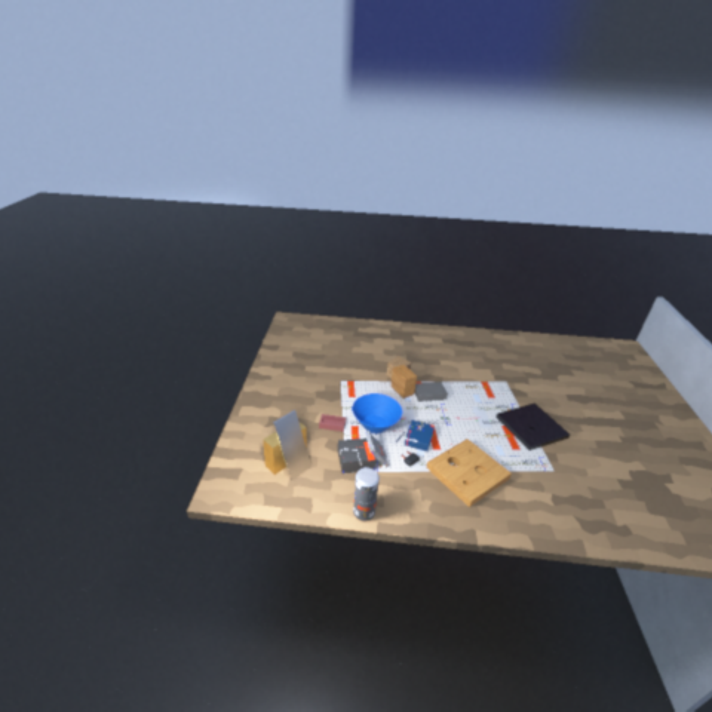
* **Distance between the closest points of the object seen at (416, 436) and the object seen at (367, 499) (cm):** 23.0
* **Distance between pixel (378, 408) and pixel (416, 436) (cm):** 15.0
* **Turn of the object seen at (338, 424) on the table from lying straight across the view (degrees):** 7
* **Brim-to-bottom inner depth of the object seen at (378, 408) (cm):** 5.8
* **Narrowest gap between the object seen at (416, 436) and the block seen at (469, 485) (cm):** 3.7
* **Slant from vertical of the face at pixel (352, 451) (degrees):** 90
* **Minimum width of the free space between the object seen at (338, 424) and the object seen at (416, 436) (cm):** 17.6
